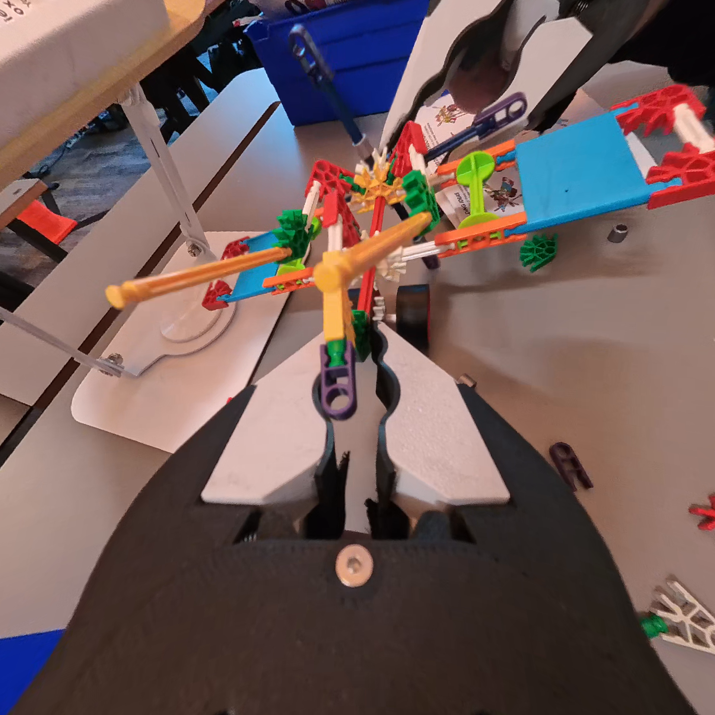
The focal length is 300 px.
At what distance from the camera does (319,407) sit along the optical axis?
0.093m

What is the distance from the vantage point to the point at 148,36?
0.537 feet

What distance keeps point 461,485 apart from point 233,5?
2.964m

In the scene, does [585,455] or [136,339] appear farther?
[136,339]

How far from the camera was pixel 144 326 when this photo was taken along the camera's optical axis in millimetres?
289

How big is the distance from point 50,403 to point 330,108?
0.459 m

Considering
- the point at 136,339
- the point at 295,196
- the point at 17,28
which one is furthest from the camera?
the point at 295,196

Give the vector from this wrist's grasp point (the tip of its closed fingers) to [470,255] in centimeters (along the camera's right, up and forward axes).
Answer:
(9.1, 6.7, 9.0)

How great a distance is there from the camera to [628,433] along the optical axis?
159 mm

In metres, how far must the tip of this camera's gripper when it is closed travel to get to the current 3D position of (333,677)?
0.126

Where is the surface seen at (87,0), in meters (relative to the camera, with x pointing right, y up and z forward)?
(-0.119, 0.158, 0.133)

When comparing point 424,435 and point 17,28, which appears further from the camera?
point 17,28

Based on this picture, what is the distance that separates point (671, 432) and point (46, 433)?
441 millimetres

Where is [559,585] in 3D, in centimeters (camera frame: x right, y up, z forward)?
(3.4, -3.8, 5.0)

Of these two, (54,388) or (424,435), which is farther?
(54,388)

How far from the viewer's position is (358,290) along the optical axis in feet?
0.565

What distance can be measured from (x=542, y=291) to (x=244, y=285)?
0.660 feet

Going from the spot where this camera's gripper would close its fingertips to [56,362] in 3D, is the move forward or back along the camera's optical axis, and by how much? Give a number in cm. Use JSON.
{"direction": "forward", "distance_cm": 14.9}

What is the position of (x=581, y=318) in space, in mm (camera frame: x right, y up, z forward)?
(146, 25, 195)

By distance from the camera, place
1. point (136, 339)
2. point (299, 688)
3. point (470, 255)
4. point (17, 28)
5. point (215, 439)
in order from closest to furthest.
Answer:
point (299, 688)
point (215, 439)
point (17, 28)
point (470, 255)
point (136, 339)

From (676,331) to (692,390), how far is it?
3.7cm

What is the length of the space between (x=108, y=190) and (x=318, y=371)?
144.72 inches

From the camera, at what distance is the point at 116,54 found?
0.151 meters

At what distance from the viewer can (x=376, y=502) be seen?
172 mm

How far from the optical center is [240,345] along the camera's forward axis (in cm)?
25.0

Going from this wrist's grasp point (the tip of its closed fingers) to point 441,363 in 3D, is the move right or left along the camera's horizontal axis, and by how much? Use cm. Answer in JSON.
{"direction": "right", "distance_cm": 5.7}

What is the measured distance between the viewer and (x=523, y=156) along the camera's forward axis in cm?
13.7
